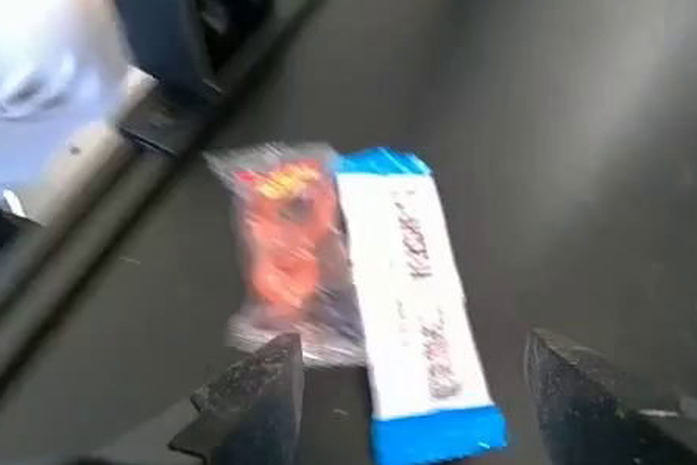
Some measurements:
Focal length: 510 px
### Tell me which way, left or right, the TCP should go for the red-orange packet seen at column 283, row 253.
left

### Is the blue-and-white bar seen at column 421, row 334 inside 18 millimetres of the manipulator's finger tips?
no

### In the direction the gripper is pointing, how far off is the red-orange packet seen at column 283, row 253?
roughly 4.9 centimetres

